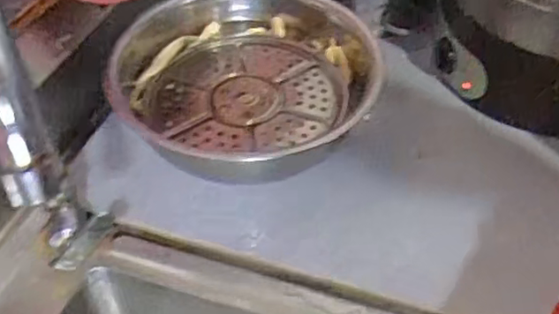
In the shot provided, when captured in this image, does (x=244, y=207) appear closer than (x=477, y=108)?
Yes

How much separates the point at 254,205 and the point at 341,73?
165mm

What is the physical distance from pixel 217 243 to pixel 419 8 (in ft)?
1.170

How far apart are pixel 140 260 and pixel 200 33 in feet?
0.852

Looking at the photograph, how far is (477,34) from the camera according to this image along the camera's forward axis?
0.599 meters

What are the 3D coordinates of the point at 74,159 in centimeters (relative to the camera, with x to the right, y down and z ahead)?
(-19.8, 0.2, 61.3)

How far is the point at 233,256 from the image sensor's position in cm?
54.5

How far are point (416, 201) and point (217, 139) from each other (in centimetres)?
18.9

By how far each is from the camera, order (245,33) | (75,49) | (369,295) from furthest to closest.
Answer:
(245,33), (75,49), (369,295)

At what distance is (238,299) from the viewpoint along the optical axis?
52.5 cm

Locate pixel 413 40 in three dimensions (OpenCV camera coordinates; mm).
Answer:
(155, -135, 725)

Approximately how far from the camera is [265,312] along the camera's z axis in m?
0.516

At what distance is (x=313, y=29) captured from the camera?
2.229ft

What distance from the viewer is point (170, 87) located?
61.1cm

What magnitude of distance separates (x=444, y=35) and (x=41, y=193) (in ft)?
1.564

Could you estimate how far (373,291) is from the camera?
52.1 centimetres

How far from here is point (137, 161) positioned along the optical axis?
0.598 m

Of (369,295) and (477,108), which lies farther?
(477,108)

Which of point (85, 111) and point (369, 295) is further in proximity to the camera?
point (85, 111)

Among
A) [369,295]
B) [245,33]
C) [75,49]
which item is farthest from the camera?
[245,33]

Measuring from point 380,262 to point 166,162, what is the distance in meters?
0.211

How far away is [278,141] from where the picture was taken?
565 millimetres

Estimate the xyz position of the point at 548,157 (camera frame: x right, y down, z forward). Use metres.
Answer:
(0.262, 0.000, 0.609)
